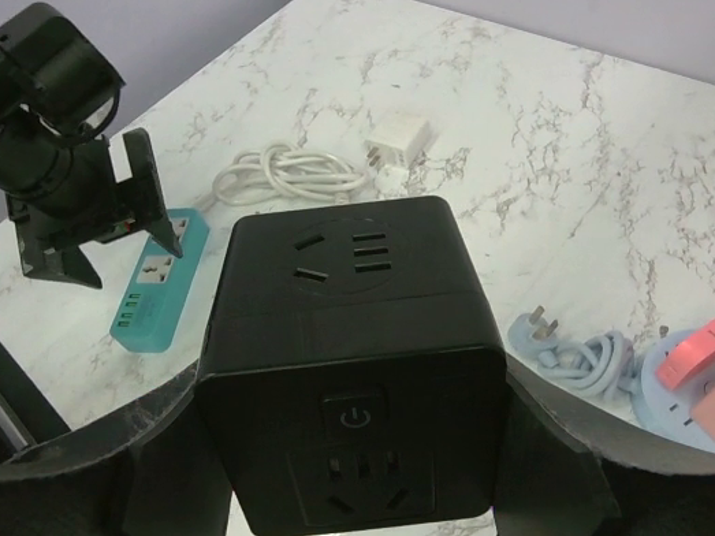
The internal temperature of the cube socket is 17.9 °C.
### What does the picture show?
A gripper holds a cube-shaped socket over a marble-patterned table with a power strip, cables and other plugs, while another gripper is visible at the left.

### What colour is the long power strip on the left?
Teal

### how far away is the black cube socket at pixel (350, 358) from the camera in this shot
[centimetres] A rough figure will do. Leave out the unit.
10

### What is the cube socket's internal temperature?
17.9 °C

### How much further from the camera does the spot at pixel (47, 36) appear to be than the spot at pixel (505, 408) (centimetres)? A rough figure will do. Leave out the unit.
24

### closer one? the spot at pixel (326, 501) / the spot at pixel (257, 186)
spot at pixel (326, 501)

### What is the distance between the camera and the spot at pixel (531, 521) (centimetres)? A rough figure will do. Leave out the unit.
10

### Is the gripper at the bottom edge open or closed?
It is closed around an object.

